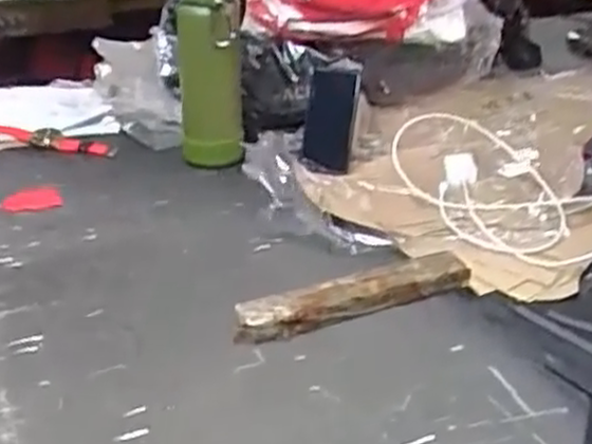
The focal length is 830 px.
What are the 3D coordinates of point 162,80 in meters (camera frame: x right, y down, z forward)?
(-0.228, -0.240, 1.411)

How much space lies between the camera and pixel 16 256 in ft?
3.311

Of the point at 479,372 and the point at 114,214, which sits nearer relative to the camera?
the point at 479,372

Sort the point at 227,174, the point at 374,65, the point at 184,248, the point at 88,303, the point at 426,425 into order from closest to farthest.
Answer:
the point at 426,425, the point at 88,303, the point at 184,248, the point at 227,174, the point at 374,65

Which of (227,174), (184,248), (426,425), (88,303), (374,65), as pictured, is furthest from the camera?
(374,65)

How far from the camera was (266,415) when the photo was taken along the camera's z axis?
756 mm

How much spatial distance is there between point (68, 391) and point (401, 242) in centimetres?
45.5

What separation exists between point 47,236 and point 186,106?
1.436ft

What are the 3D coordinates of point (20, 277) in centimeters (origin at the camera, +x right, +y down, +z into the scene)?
(-32.5, 6.6, 97.3)

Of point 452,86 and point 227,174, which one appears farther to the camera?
point 452,86

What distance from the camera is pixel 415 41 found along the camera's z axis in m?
1.448

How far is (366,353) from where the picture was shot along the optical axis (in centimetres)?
84.1

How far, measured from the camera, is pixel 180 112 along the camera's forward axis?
143.0 cm

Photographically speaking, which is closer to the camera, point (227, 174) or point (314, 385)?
point (314, 385)

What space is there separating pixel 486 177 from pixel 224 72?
0.441 m

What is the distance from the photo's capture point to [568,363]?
0.852 m

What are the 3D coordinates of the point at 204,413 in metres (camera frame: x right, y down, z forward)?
(-0.083, 0.174, 0.751)

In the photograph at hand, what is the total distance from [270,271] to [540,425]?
38.0 cm

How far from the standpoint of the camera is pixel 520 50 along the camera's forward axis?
1.665m

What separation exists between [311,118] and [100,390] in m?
0.693

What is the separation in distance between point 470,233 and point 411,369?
1.193 ft

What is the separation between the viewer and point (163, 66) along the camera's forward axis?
1.498 metres

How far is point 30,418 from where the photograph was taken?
0.740 metres
